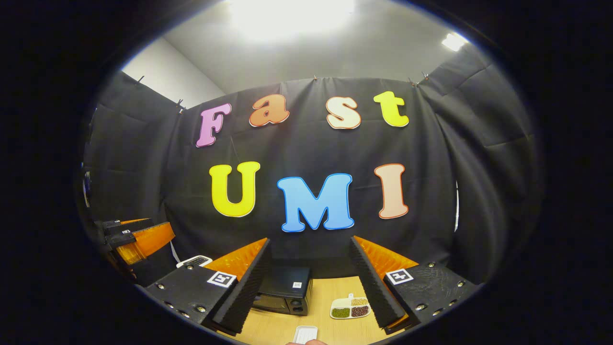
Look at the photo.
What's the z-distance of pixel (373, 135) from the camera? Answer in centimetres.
70.0
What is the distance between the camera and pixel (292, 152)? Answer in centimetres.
72.1
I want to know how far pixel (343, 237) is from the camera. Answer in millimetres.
639
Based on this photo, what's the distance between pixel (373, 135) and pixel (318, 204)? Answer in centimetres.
47.3
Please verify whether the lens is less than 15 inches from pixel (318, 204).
no
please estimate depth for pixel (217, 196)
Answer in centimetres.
71.0
